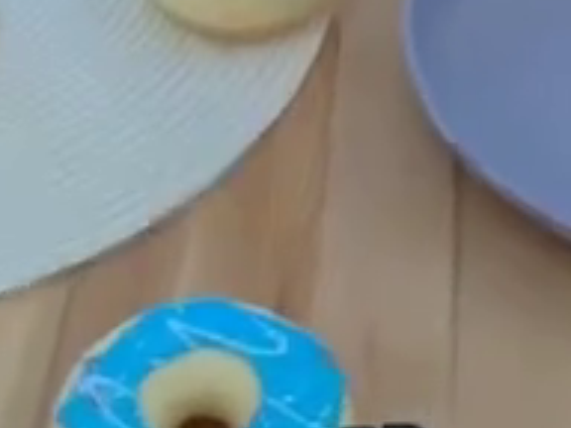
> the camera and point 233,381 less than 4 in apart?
No.
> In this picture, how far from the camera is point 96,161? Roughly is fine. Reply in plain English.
Depth: 13 in.
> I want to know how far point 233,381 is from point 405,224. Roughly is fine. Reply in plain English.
The distance is about 4 in.
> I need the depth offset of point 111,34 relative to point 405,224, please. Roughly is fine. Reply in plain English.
2 in farther.
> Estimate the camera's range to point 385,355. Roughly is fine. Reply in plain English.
Around 11 in.
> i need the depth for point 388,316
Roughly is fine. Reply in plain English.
The depth is 12 in.
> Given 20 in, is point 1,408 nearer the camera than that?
Yes.
